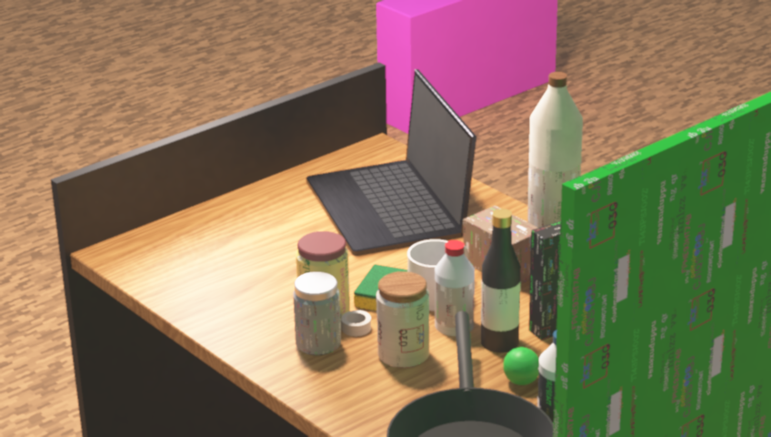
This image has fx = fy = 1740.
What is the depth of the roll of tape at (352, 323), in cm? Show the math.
Real span ≈ 4.6 cm
Edges: (341, 323), (370, 323)
Apparent span = 370 − 341 = 29 px
Distance from the camera = focal length × real span / apparent span = 1740 × 4.6 / 29 = 276.0 cm
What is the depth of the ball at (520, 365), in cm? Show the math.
Real span ≈ 5.4 cm
Edges: (520, 348), (520, 384)
Apparent span = 384 − 348 = 36 px
Distance from the camera = focal length × real span / apparent span = 1740 × 5.4 / 36 = 261.0 cm
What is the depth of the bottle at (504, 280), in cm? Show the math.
Real span ≈ 5.8 cm
Edges: (482, 280), (520, 281)
Apparent span = √((520 − 482)² + (281 − 280)²) = 38 px
Distance from the camera = focal length × real span / apparent span = 1740 × 5.8 / 38 = 265.6 cm
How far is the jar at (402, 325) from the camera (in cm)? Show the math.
Real span ≈ 14.7 cm
Edges: (402, 271), (402, 367)
Apparent span = 367 − 271 = 96 px
Distance from the camera = focal length × real span / apparent span = 1740 × 14.7 / 96 = 266.4 cm
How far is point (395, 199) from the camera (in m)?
3.143
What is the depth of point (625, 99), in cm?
513.3
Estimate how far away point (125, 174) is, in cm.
303.2
